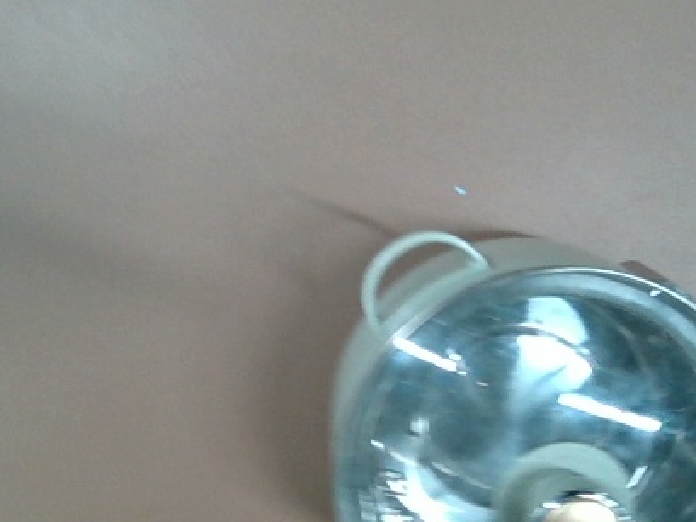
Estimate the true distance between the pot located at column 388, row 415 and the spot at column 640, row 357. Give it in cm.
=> 15.7 centimeters
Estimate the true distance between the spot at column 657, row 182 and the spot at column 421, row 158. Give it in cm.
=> 16.7 centimeters
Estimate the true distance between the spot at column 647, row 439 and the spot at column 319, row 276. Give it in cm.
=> 24.4 centimeters
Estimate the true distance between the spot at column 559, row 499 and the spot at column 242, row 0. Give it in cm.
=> 36.9 centimeters
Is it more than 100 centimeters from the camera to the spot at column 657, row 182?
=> nope
